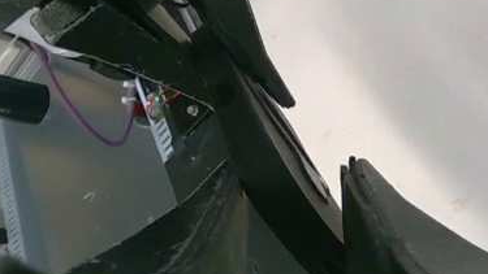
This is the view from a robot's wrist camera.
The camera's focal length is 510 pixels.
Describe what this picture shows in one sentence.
A tilted close-up view shows dark gripper fingers around a long black object, with a pale surface on the right and a grey metallic surface, a purple cable and some small electronic-looking parts on the left.
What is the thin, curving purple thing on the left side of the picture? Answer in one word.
Cable
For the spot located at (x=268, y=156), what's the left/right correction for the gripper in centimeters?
0.8 cm left.
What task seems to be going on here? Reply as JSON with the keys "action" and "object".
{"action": "gripping or handling", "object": "long black object"}
